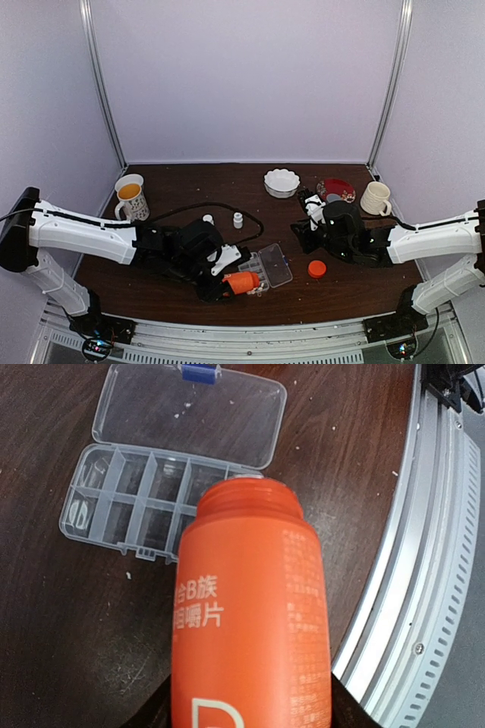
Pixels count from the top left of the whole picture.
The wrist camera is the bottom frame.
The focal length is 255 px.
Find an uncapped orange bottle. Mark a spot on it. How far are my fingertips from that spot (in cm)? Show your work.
Where the fingertips would meet: pixel (251, 686), depth ≈ 9.3 cm
Uncapped orange bottle: pixel (249, 614), depth ≈ 6.1 cm
Ahead = object depth − fingertip depth = 6.1 − 9.3 = -3.2 cm
Right of the fingertips ≈ -0.1 cm
Down from the fingertips ≈ -3.9 cm
Straight-line distance = √(ahead² + right² + down²) = √((-3.2)² + (-0.1)² + (-3.9)²) = 5.0 cm
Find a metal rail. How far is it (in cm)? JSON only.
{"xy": [424, 591], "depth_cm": 18.6}
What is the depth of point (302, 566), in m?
0.070
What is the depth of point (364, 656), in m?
0.172
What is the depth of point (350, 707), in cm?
6.5
